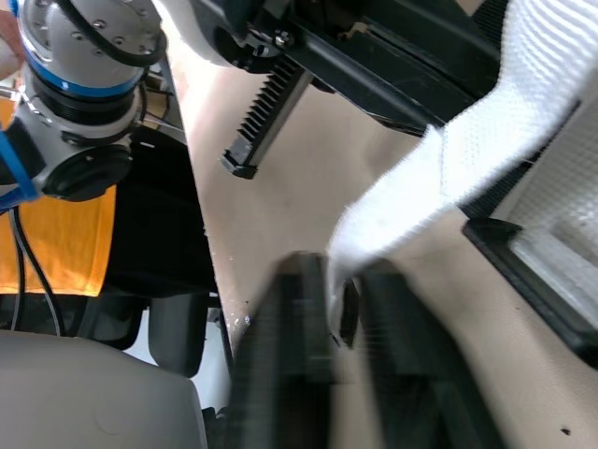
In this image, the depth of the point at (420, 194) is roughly 7 centimetres.
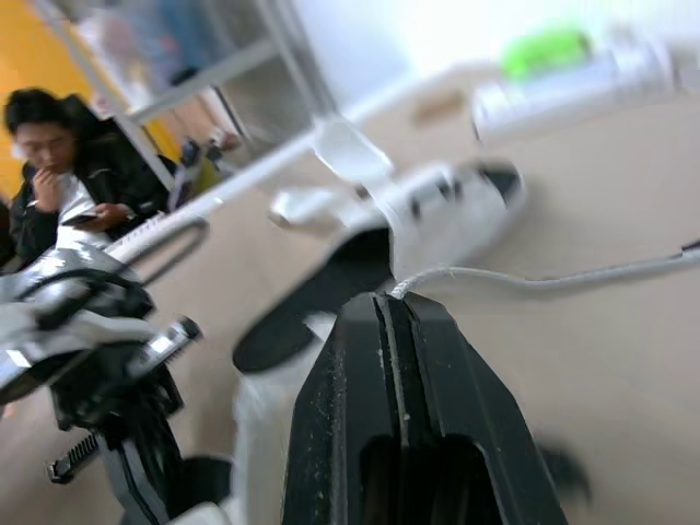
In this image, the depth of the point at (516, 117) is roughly 47 centimetres.
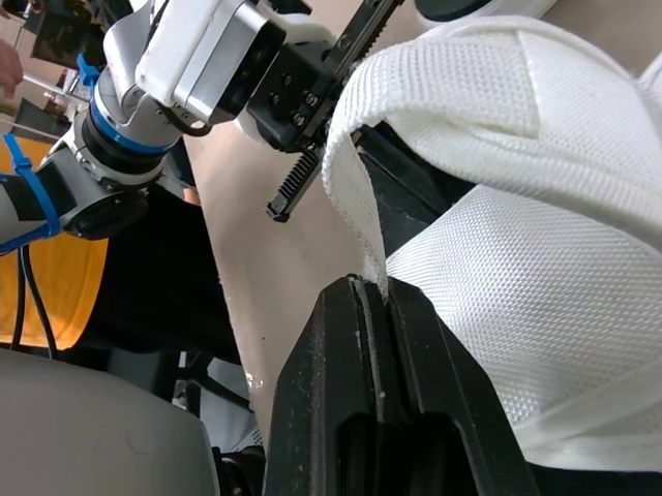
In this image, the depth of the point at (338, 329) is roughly 7 centimetres.
